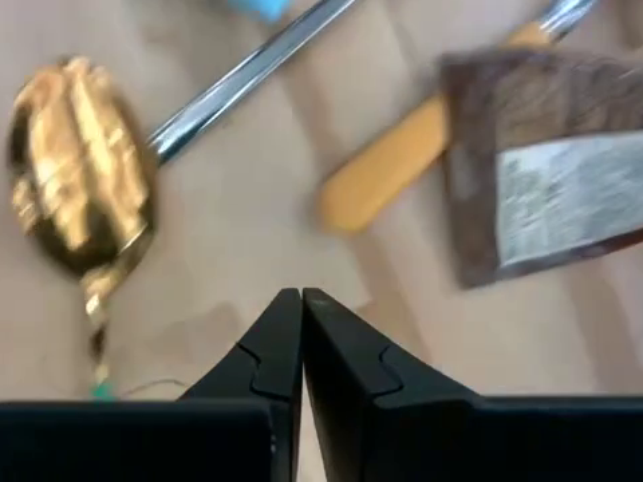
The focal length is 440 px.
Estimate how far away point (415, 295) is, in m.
0.15
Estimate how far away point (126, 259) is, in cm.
13.6
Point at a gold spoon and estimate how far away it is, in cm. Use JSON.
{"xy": [81, 158], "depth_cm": 11.6}
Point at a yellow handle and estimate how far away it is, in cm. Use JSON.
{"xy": [385, 168], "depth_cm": 14.2}
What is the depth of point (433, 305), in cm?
15.4
